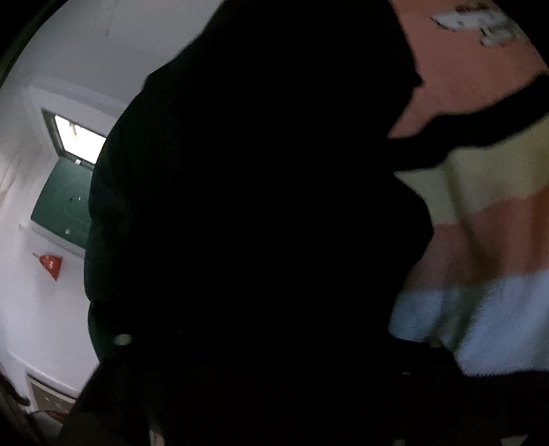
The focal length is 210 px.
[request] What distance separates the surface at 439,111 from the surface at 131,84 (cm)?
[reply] approx 162.7 cm
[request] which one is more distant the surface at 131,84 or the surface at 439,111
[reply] The surface at 131,84 is further away.
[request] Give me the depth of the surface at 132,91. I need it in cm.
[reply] 88.8 cm, roughly.
